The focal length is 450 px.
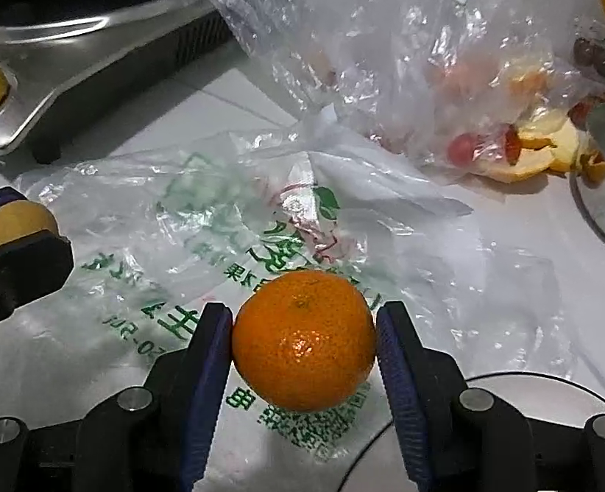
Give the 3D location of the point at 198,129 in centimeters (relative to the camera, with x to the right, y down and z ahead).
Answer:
(-8.8, -9.7, 36.7)

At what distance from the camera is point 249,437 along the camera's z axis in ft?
0.679

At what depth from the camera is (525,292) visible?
0.219m

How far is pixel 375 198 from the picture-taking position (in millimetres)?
257

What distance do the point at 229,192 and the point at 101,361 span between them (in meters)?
0.133

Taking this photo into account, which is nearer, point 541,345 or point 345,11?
point 541,345

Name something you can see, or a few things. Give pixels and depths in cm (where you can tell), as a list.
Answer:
- crumpled clear plastic bag (383, 6)
- bright orange mandarin (303, 339): 10.8 cm
- round white plate (545, 397): 19.3 cm

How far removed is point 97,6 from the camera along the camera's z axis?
324mm

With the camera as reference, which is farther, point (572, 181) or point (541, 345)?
point (572, 181)

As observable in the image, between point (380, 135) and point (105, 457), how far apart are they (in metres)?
0.290

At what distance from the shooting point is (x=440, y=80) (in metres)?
0.298

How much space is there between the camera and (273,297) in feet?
0.389

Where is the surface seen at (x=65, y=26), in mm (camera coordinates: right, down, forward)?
(-197, -175, 305)

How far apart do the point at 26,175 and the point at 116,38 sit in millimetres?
136

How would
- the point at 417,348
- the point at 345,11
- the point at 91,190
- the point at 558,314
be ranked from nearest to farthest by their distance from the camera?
the point at 417,348
the point at 558,314
the point at 91,190
the point at 345,11

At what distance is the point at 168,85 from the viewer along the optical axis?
0.412m

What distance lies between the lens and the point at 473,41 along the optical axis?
0.289m

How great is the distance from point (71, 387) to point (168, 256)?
102 mm
